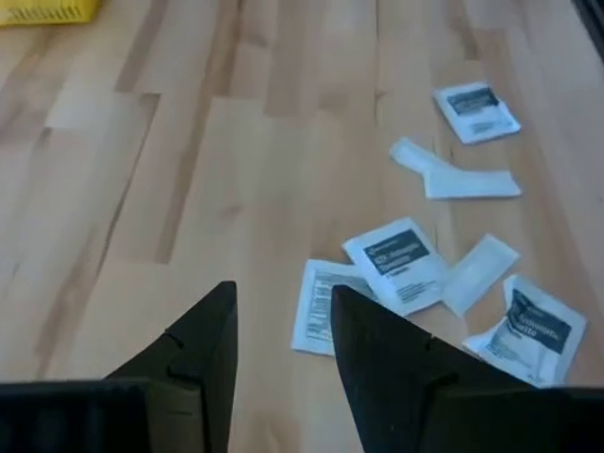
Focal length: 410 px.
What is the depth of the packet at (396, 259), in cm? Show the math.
Actual size ≈ 5.5 cm
Edge pixels: (376, 230), (429, 305)
Apparent size = sqrt((429 - 376)^2 + (305 - 230)^2) = 92 px
Depth = focal length * actual size / apparent size = 410 * 5.5 / 92 = 24.5 cm
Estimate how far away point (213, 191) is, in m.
0.284
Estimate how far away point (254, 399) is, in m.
0.212
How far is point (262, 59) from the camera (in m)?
0.355
